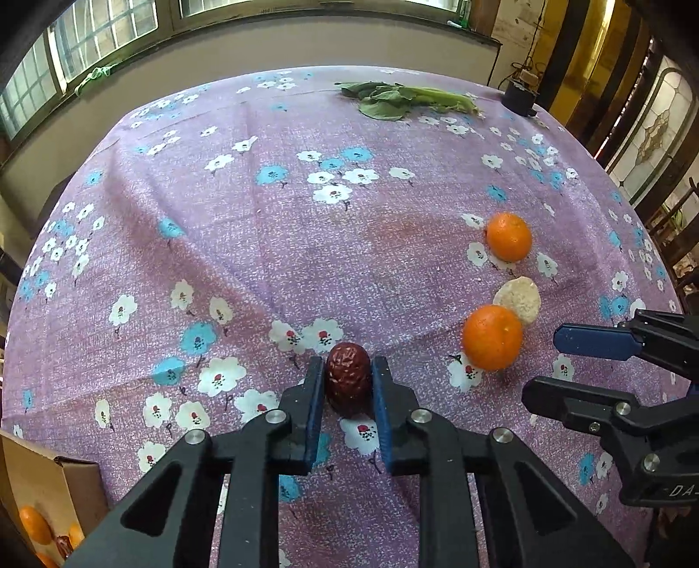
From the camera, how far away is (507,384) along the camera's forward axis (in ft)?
0.421

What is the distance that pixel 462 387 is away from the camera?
127 millimetres

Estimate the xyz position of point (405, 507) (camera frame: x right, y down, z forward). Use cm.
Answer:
(2.7, 10.2, 9.7)

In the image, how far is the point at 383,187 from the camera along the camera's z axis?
193mm

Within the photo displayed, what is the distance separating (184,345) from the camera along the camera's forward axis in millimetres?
129

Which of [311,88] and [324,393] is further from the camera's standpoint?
[311,88]

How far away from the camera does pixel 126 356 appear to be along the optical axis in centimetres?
12.2

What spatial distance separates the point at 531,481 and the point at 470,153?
0.929 feet

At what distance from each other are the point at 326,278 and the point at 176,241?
10.0 centimetres

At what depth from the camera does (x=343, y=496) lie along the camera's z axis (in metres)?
0.100

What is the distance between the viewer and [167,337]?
0.131 m

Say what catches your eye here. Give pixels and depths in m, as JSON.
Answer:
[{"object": "tablecloth", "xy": [271, 245], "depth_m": 0.161}, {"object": "red date", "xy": [348, 378], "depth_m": 0.111}]

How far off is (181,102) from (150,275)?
0.347 m

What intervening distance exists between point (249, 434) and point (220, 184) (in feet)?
0.638

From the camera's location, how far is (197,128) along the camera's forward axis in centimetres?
24.0

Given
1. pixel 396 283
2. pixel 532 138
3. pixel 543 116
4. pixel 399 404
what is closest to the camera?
pixel 399 404

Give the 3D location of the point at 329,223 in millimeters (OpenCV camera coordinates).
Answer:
(-13, -47, 171)

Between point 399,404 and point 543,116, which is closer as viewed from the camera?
point 399,404
